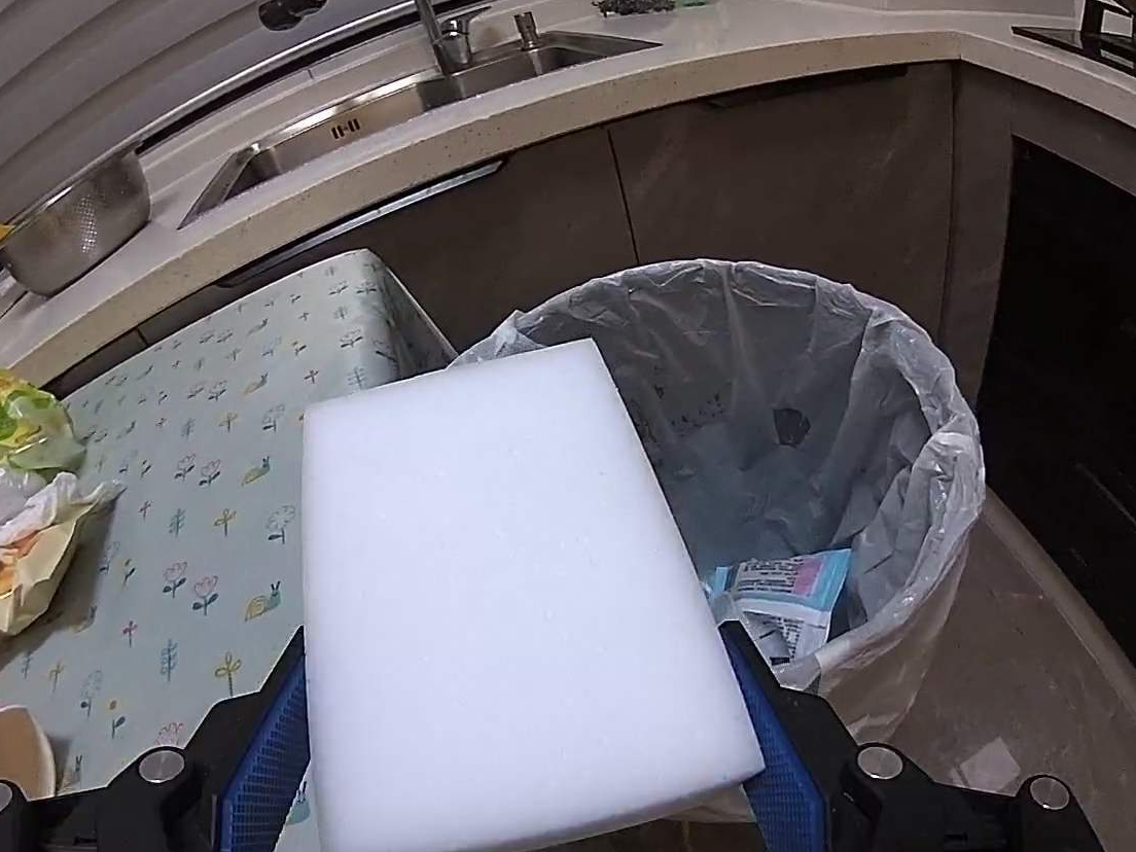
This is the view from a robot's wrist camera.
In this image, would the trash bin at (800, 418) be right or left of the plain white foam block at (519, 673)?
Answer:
Right
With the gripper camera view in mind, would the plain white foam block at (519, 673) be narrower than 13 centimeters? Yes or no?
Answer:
Yes
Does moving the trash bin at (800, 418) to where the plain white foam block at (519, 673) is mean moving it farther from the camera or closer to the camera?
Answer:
Closer
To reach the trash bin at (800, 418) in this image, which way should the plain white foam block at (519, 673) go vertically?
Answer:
Up
